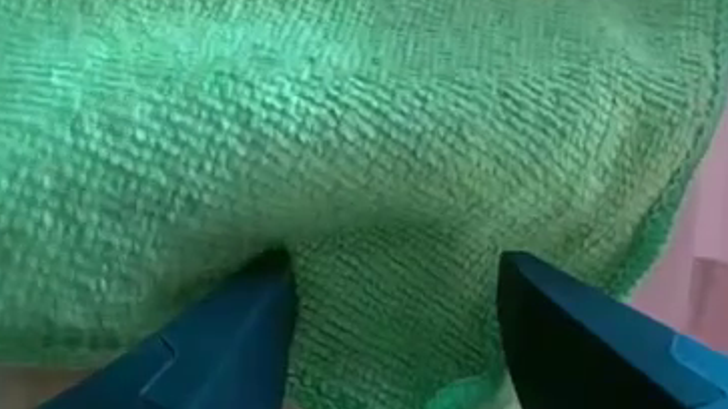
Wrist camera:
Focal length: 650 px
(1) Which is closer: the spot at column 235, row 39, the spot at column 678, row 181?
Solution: the spot at column 235, row 39
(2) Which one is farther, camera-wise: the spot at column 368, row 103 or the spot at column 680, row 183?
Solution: the spot at column 680, row 183
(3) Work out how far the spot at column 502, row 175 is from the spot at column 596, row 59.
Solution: 0.030 m
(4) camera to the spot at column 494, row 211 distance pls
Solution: 0.106 m
